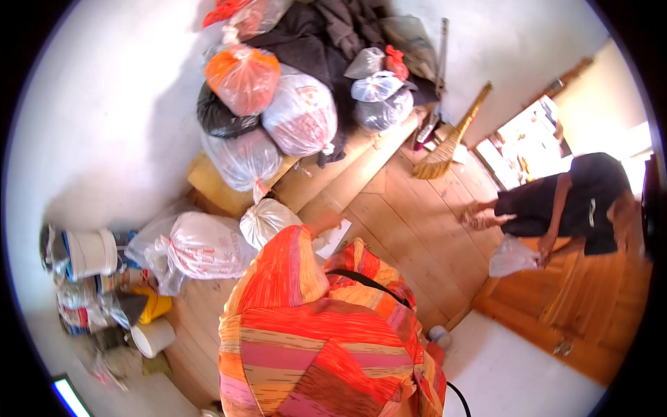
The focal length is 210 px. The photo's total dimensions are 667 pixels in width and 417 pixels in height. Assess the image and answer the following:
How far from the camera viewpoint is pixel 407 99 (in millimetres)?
877

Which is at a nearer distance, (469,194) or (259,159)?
(259,159)

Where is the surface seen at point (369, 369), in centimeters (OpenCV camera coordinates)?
(3.3, 14.3, 14.9)

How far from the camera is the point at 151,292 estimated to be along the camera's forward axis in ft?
4.033

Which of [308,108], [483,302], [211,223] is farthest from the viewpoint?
[483,302]

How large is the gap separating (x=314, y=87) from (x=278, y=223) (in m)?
0.618

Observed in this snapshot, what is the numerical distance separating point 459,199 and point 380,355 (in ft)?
4.682

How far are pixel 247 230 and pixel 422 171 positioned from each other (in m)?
1.135

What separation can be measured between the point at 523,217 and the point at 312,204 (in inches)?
48.67

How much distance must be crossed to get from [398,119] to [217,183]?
38.22 inches

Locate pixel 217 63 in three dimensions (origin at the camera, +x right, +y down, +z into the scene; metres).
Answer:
(-0.389, -0.487, 0.511)

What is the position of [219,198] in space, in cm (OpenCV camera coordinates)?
(-60.6, -5.6, 102.8)

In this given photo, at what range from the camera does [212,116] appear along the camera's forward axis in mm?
659

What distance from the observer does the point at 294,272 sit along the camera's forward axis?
0.219 metres

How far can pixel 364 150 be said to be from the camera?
45.52 inches

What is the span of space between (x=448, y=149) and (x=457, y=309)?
1118 millimetres

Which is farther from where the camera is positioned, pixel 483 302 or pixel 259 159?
pixel 483 302

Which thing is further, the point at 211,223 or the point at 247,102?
the point at 211,223

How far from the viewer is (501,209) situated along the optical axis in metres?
0.947

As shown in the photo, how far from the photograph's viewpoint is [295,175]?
1.130 meters

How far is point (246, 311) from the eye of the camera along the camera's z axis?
0.135 meters

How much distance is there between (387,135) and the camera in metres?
1.168

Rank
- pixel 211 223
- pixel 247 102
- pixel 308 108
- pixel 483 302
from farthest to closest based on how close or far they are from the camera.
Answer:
1. pixel 483 302
2. pixel 211 223
3. pixel 308 108
4. pixel 247 102
